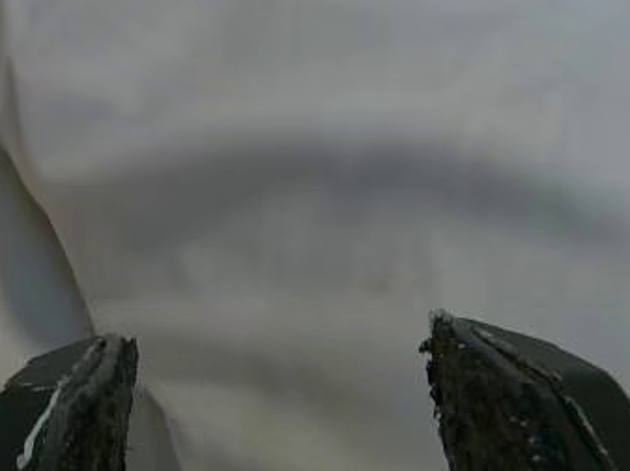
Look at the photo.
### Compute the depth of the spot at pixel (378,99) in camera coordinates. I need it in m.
~0.183 m

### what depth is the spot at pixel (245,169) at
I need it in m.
~0.194 m

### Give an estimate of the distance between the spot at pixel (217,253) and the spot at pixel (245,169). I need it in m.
~0.023 m

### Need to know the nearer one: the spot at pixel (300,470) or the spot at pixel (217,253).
the spot at pixel (300,470)

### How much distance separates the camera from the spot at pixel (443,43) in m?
~0.186 m

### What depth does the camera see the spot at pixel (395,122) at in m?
~0.178 m

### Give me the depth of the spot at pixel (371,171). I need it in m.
~0.178 m

